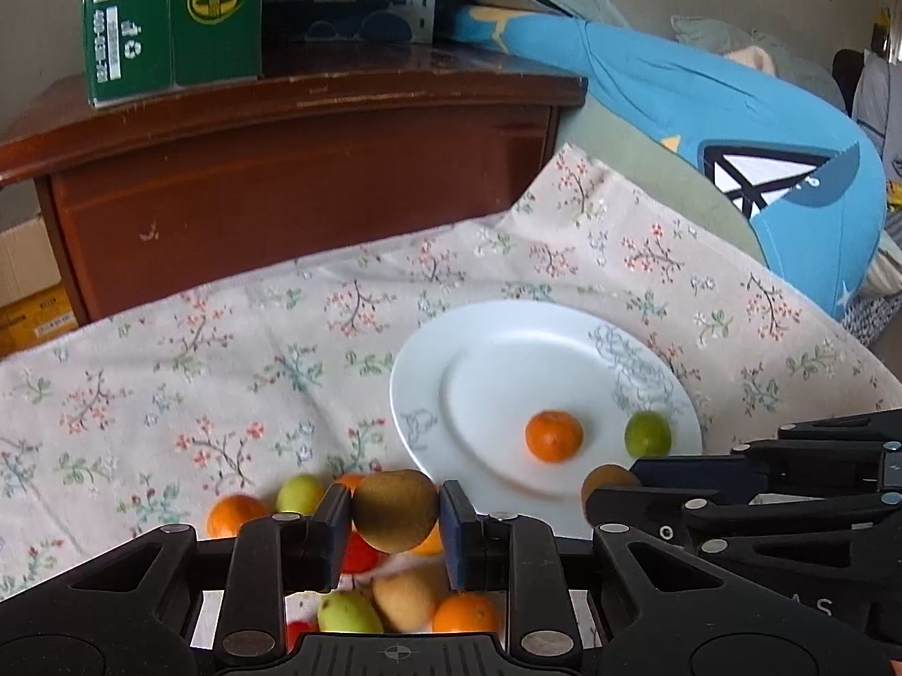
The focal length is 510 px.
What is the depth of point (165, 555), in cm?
8.3
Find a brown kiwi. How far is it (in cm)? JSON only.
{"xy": [396, 509], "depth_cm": 14.5}
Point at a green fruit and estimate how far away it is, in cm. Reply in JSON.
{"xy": [646, 431], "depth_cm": 26.8}
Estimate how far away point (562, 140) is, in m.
0.46
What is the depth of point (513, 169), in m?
0.45
